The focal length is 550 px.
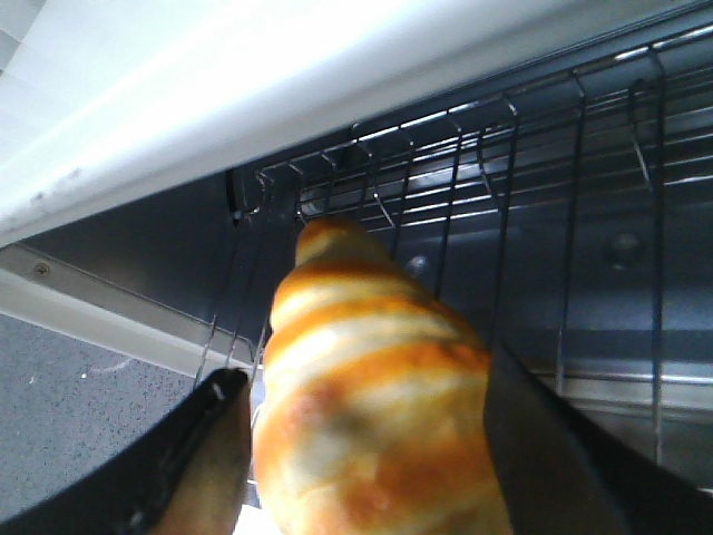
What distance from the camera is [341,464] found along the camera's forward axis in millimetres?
132

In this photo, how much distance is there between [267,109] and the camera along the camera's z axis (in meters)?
0.073

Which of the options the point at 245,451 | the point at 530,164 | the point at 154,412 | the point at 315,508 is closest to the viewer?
the point at 245,451

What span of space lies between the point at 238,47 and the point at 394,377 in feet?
0.284

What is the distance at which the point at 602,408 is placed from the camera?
176mm

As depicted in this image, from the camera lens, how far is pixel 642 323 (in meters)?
0.186

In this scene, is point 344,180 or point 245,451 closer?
point 245,451

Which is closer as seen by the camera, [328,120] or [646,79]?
[328,120]

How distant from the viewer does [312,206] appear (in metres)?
0.310

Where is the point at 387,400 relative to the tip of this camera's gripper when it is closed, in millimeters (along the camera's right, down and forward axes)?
(5, 3, 14)

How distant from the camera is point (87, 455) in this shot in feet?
1.469

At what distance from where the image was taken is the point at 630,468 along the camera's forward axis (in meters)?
0.073

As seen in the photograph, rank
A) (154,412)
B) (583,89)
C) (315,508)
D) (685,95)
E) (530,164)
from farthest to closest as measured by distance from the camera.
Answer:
(154,412)
(530,164)
(583,89)
(685,95)
(315,508)

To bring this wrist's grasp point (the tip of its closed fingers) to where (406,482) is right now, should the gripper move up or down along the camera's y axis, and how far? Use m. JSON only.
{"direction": "down", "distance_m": 0.019}

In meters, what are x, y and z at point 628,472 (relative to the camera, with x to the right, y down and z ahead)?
(0.036, 0.028, 0.073)

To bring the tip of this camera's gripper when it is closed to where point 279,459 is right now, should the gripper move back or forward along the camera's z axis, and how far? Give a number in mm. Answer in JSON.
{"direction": "forward", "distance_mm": 28}

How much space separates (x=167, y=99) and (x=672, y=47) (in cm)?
19.2

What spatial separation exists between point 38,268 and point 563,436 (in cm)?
21.5

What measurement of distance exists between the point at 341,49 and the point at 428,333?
3.60 inches

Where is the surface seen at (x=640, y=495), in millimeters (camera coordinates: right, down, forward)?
(35, 29, 67)

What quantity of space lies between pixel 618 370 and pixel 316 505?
10.7 cm

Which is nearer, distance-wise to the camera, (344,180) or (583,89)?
(583,89)

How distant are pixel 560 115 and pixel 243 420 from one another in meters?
0.196

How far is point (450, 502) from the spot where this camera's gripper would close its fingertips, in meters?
0.028

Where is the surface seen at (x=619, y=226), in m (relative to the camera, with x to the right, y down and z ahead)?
(0.104, -0.011, 0.216)

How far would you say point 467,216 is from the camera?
0.265 metres

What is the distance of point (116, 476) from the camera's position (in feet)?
0.247
